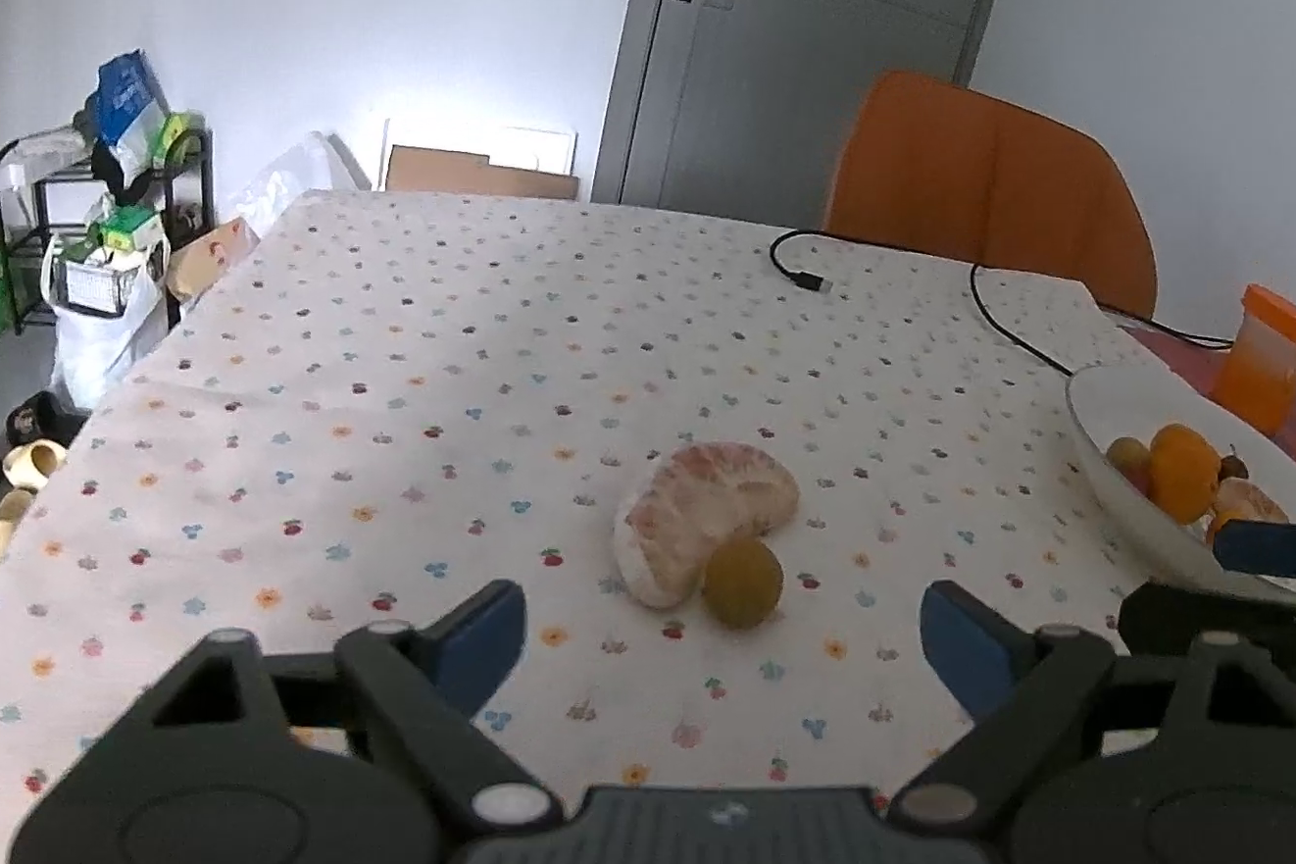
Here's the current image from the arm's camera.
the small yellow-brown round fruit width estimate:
3 cm
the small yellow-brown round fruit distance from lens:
22 cm
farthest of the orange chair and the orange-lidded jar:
the orange chair
